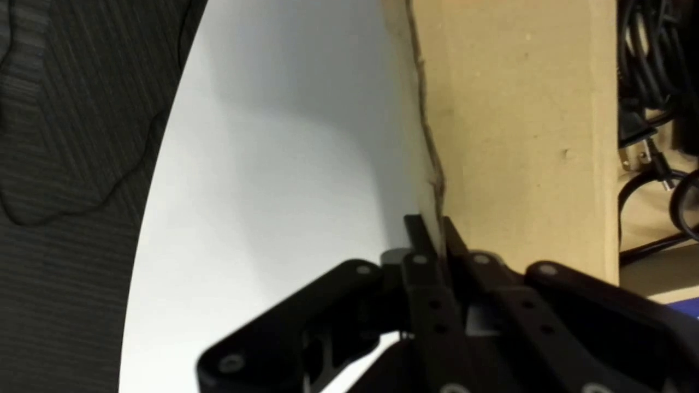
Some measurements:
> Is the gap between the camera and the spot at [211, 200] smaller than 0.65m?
yep
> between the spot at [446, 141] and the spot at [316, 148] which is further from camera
spot at [316, 148]
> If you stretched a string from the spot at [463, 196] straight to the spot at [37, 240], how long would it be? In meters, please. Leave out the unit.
1.292
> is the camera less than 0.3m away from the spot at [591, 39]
yep
